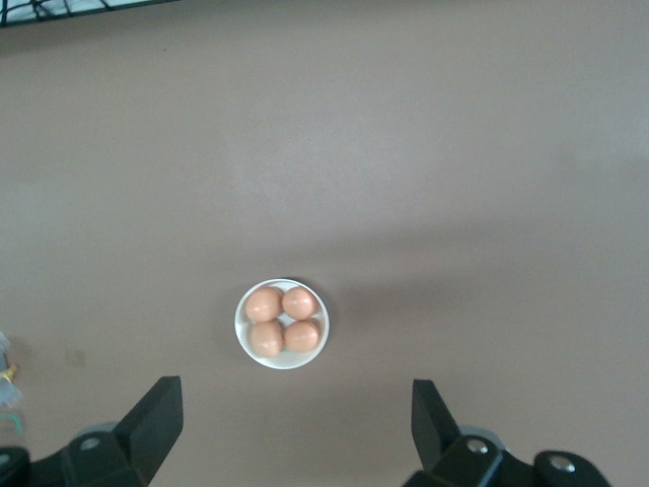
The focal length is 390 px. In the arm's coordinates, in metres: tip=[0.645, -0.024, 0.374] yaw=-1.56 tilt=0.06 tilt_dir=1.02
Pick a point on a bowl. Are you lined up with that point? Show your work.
Bowl: pixel (240, 327)
Where the gripper would land: (330, 265)
Offset right in the picture ≈ -0.116 m
Offset up in the picture ≈ -0.076 m
Picture right, in the arm's axes = (cos(yaw), sin(yaw)) = (cos(-1.56), sin(-1.56)) = (0.011, -1.000)
Picture up, in the arm's axes = (-sin(yaw), cos(yaw)) = (1.000, 0.011)
Move = offset right * picture right + offset up * picture up = -0.116 * (0.011, -1.000) + (-0.076) * (1.000, 0.011) = (-0.077, 0.115) m
Target = tip + move = (0.645, -0.024) + (-0.077, 0.115) = (0.568, 0.091) m
Distance to move = sqrt((-0.077)^2 + 0.115^2) = 0.138 m
Lined up (within 0.02 m)? 0.138 >= 0.02, so no
